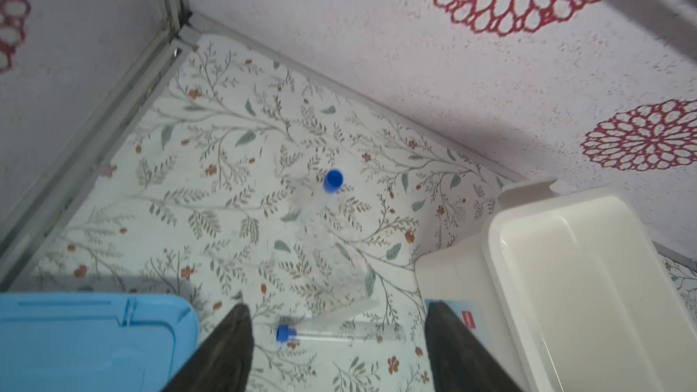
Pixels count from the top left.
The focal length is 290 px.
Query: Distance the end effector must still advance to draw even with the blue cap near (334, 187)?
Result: Approx. 14cm.
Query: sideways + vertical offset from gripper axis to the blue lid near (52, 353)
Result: Left: 26cm and down: 18cm.
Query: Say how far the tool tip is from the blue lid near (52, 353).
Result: Approx. 33cm.
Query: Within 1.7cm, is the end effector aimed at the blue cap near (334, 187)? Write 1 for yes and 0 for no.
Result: 0
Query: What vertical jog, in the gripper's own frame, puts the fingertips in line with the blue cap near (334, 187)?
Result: Down: 4cm.
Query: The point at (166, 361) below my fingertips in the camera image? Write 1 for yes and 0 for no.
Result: 1.
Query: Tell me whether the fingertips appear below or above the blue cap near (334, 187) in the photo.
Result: Below.
